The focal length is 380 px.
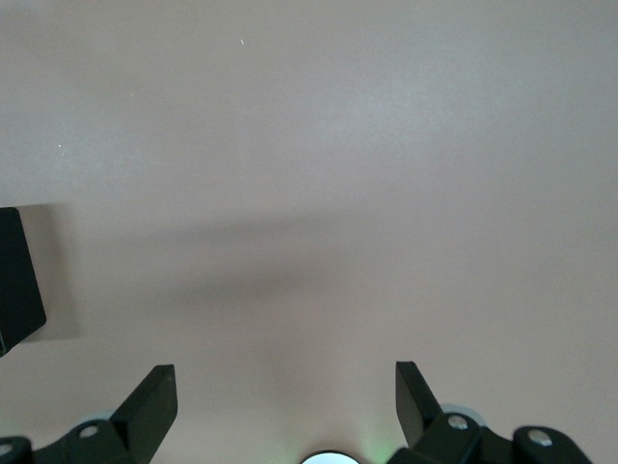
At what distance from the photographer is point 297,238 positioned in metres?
0.632

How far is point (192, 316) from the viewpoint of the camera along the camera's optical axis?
0.676 m

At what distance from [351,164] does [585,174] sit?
0.364m

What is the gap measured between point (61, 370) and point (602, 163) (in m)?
1.019

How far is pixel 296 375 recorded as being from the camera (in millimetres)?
684

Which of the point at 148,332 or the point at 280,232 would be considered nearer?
the point at 280,232

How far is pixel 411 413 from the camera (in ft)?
0.410

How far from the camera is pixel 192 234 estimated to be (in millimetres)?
644

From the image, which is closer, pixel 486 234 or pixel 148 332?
pixel 486 234

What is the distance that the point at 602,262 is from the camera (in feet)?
1.977

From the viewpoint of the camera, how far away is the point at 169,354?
69.6 cm

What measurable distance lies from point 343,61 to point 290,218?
26.0cm

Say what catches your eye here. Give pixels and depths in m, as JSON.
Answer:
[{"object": "box", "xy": [15, 280], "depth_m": 0.622}]

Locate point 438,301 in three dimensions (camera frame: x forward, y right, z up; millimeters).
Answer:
(636, 217, -115)

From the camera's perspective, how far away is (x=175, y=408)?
0.153m

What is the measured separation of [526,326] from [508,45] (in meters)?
0.451

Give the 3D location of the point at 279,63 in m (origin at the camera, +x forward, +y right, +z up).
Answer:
(0.577, -0.049, 0.264)
